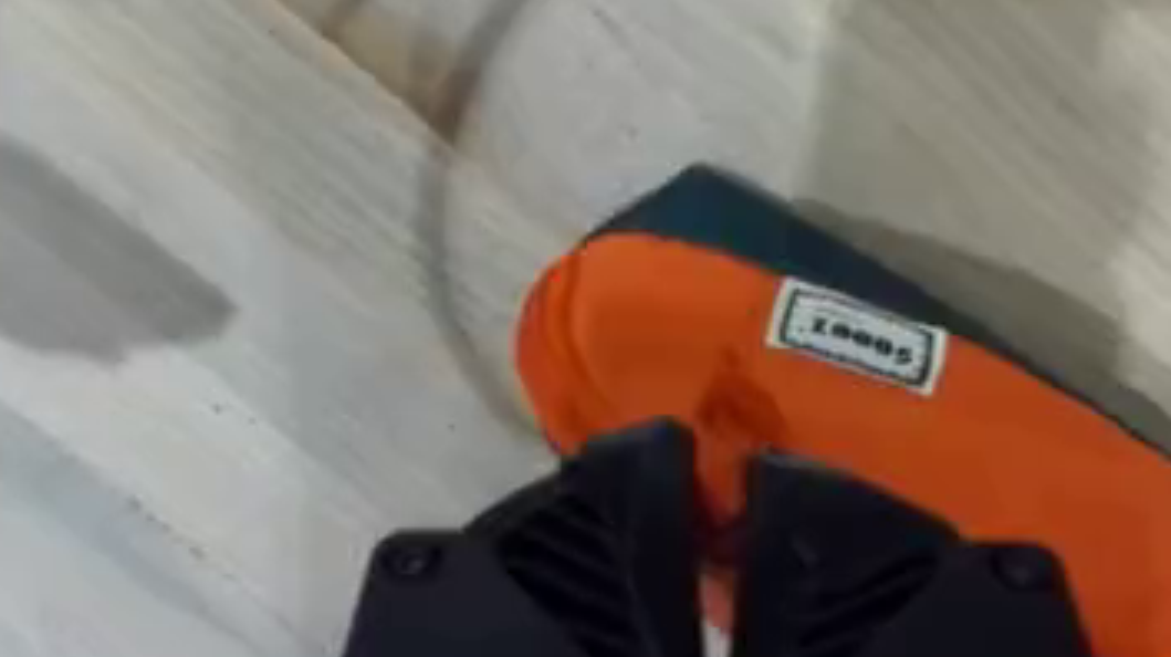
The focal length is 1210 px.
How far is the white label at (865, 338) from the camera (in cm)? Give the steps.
True span ≈ 3.6 cm
Edge pixels: (776, 310), (940, 362)
Apparent span = √((940 - 776)² + (362 - 310)²) = 172 px
Distance = focal length × true span / apparent span = 1210 × 3.6 / 172 = 25.3 cm
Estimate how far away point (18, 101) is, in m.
0.297
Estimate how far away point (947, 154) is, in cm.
28.2
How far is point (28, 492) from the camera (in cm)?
33.4
